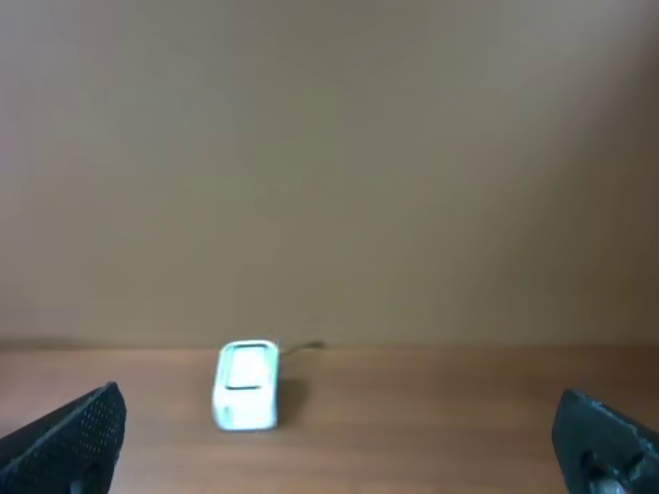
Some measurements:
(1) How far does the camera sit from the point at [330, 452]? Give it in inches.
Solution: 25.5
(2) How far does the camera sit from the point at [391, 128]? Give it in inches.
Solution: 26.3
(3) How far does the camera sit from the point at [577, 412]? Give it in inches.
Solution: 3.3
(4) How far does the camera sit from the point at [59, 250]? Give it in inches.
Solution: 32.5
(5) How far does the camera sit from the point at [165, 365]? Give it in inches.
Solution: 33.6
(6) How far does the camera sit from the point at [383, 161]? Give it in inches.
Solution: 27.3
